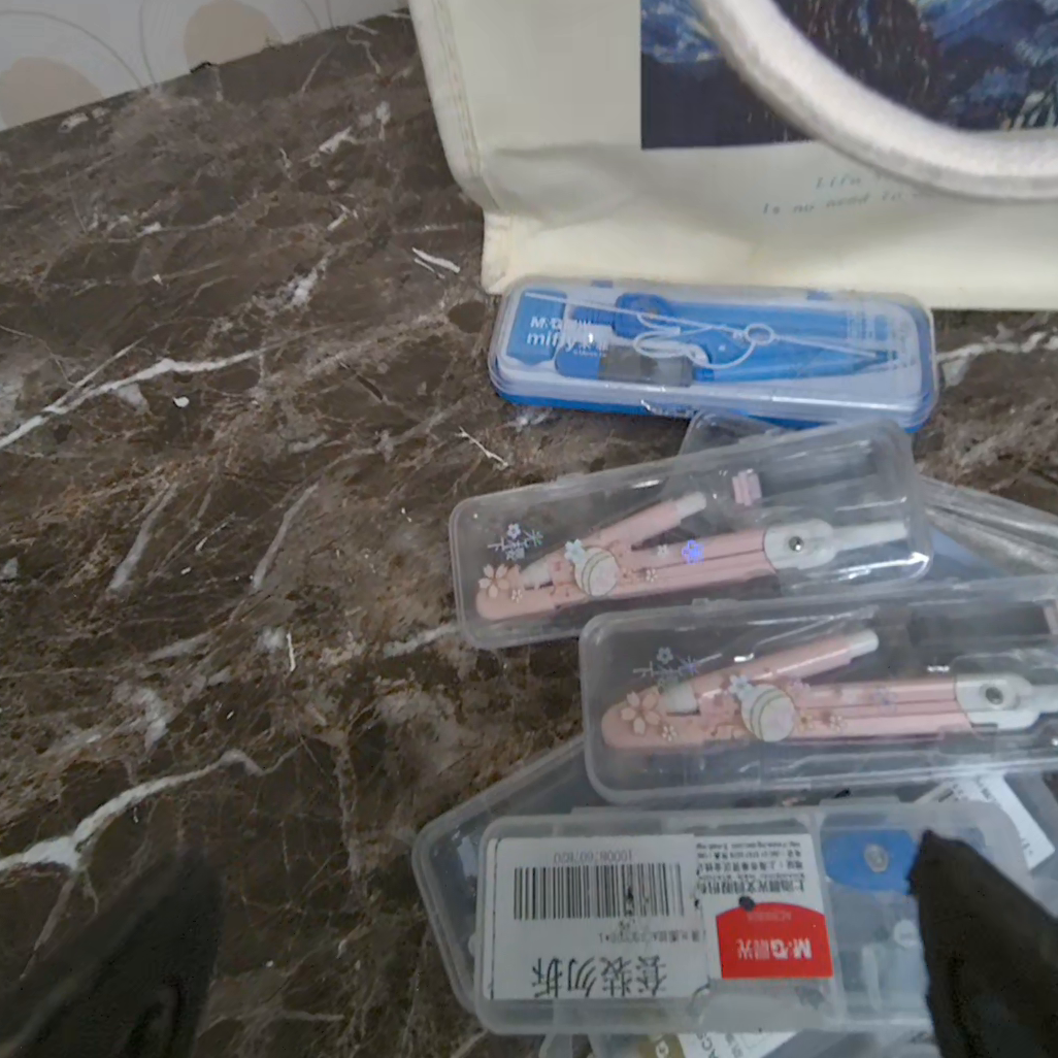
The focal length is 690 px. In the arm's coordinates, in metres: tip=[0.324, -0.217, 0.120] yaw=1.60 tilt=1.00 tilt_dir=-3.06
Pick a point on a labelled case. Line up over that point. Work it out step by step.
Labelled case: pixel (601, 922)
Where the gripper would land: (590, 898)
Gap right in the image ≈ 0.002 m
Gap up in the image ≈ -0.005 m
Image right, in the arm's axes = (cos(yaw), sin(yaw)) = (cos(1.60), sin(1.60)) = (-0.029, 1.000)
Image up, in the arm's axes = (-sin(yaw), cos(yaw)) = (-1.000, -0.029)
Move = gap right × image right + gap up × image up = 0.002 × (-0.029, 1.000) + (-0.005) × (-1.000, -0.029) = (0.005, 0.002) m
New position = tip + move = (0.324, -0.217) + (0.005, 0.002) = (0.329, -0.215) m
Length of the move = √(0.005² + 0.002²) = 0.005 m
Lined up already (within 0.02 m)? 0.005 < 0.02, so yes
